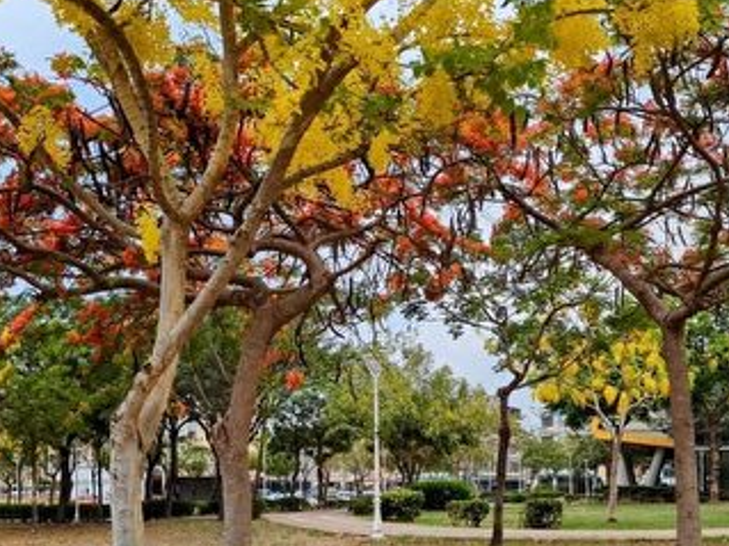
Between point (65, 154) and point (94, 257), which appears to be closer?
point (65, 154)

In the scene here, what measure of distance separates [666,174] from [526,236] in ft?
11.5

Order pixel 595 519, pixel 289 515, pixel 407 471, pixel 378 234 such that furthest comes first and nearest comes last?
1. pixel 407 471
2. pixel 289 515
3. pixel 595 519
4. pixel 378 234

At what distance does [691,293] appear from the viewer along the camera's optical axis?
13923mm

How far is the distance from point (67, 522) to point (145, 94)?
117ft

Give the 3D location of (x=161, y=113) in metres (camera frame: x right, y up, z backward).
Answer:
(-1.93, 1.52, -11.79)

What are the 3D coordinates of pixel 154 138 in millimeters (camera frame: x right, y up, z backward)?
(-1235, 791, -7280)

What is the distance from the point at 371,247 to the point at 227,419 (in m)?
2.60

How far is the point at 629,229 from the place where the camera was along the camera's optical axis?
13.4m

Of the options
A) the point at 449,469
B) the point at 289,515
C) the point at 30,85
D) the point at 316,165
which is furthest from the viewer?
the point at 449,469

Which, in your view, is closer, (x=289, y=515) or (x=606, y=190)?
(x=606, y=190)

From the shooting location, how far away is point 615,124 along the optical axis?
498 inches

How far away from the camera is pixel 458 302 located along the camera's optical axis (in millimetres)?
20226

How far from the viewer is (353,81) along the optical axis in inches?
315

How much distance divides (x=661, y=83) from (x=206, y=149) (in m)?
4.33

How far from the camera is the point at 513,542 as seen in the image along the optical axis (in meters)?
22.9

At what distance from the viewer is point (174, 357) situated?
7.12 metres

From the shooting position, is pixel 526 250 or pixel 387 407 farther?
pixel 387 407

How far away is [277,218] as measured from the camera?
13849mm

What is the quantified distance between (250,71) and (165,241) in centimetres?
243

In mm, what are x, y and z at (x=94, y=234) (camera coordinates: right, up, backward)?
(-2939, 423, -13466)

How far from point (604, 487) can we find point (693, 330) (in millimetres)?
36378

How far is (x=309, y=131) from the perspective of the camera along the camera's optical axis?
817cm
